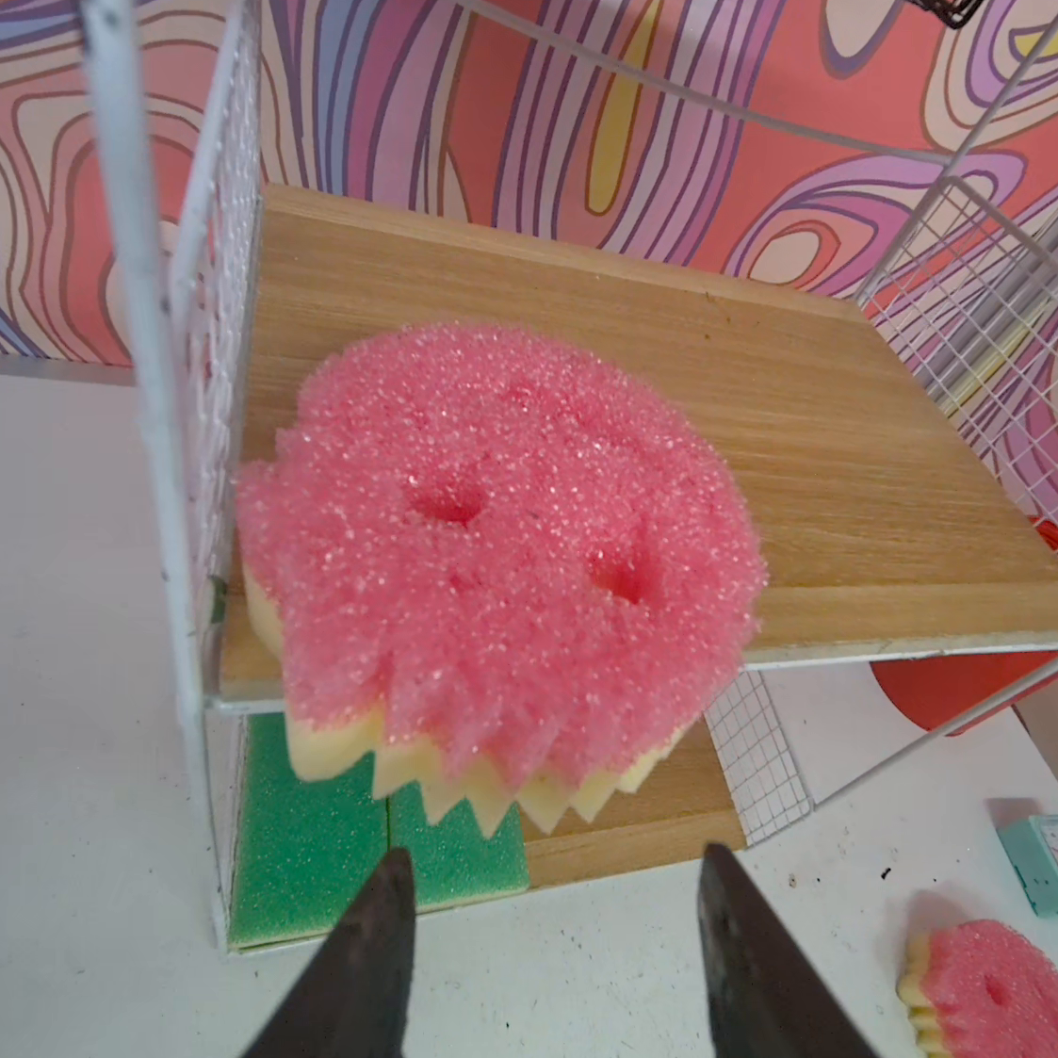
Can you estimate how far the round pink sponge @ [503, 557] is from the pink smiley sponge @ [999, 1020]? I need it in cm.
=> 43.6 cm
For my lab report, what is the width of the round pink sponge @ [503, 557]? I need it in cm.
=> 9.8 cm
